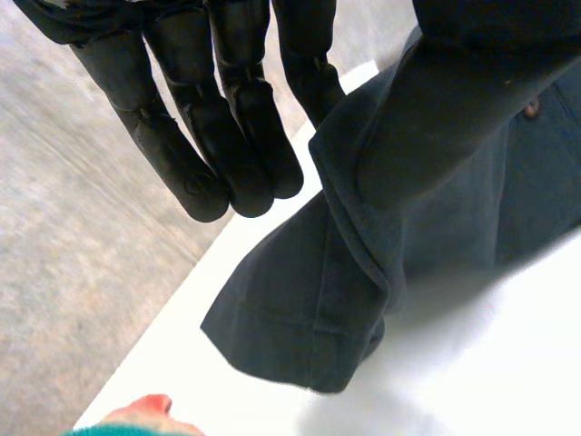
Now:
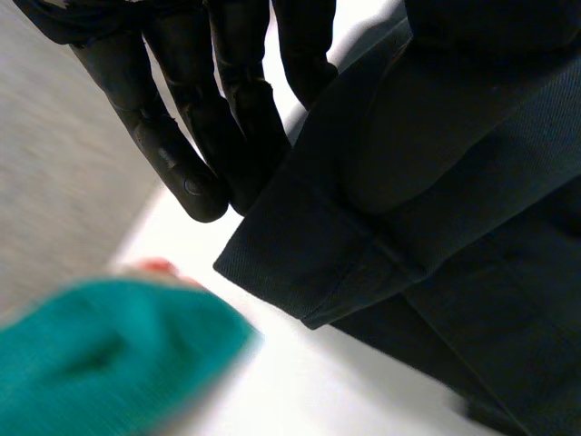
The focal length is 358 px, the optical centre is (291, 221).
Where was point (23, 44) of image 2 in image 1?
[79, 191]
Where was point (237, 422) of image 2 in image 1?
out of view
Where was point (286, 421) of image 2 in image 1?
out of view
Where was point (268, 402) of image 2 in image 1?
out of view
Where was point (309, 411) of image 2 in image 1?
out of view
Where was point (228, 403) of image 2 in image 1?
out of view
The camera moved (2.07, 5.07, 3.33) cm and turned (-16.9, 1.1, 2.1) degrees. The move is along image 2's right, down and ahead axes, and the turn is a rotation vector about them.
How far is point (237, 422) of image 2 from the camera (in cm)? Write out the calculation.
In image 1: out of view, so can't triangulate
Estimated depth ≈ 26.7 cm
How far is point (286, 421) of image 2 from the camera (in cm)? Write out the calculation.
In image 1: out of view, so can't triangulate
Estimated depth ≈ 24.5 cm
